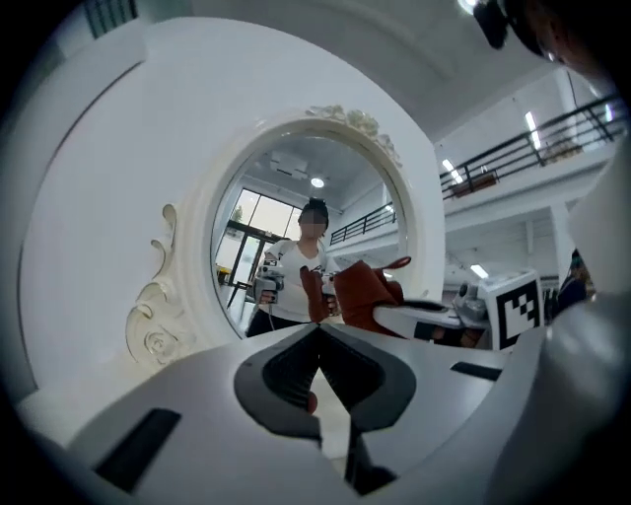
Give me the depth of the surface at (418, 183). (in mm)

436

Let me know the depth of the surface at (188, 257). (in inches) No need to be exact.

7

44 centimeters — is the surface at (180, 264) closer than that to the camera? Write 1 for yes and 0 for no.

1

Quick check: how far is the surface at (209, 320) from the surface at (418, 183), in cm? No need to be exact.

67

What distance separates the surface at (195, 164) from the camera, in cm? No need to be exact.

20

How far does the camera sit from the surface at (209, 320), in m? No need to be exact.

0.19

